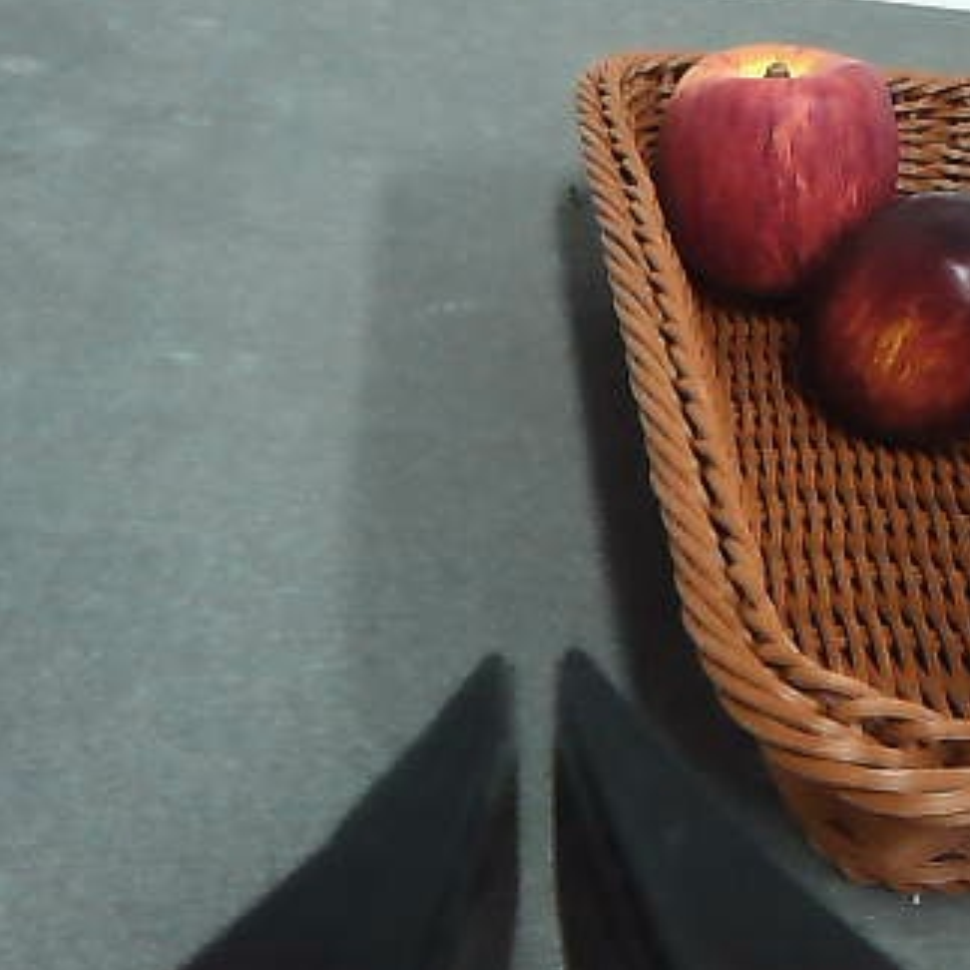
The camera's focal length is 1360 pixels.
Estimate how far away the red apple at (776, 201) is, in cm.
38.4
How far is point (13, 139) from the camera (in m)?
0.455
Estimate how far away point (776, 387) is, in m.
0.367
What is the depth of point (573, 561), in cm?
31.2
